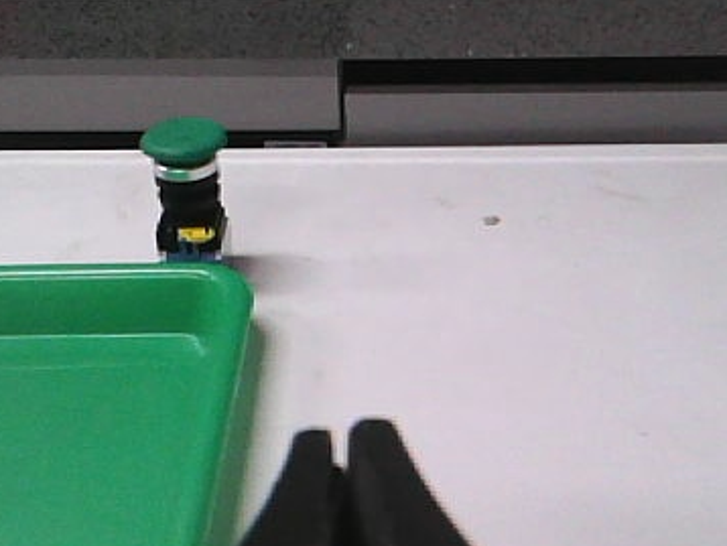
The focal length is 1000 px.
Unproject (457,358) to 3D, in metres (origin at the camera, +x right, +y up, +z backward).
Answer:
(0.040, -0.036, -0.425)

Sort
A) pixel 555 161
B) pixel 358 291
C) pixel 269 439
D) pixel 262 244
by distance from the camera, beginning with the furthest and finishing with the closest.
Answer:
pixel 555 161
pixel 262 244
pixel 358 291
pixel 269 439

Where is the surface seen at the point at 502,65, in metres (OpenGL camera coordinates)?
(0.082, 0.123, -0.589)

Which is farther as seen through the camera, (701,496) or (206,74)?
(206,74)

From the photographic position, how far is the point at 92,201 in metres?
0.551

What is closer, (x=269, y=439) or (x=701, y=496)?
(x=701, y=496)

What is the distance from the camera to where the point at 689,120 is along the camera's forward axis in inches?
23.66

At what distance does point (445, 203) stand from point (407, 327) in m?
0.117

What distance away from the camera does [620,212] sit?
53.0 cm

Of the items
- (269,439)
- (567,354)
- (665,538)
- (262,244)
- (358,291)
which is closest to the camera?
(665,538)

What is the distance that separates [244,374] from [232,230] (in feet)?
0.412

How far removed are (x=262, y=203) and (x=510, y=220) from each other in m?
0.134

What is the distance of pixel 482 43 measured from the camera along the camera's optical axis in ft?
1.845

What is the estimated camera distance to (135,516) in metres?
0.351

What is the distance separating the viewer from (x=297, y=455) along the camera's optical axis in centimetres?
10.5

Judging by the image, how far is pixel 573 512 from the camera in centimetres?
35.2

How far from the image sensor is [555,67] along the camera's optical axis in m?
0.585

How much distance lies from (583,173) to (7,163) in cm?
33.9

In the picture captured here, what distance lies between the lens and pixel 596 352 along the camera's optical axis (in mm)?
428

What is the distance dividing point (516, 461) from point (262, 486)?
0.093 metres

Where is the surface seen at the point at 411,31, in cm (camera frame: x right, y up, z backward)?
(2.7, 13.7, -56.0)

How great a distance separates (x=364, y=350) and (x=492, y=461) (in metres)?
0.083

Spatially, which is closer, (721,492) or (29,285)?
(721,492)
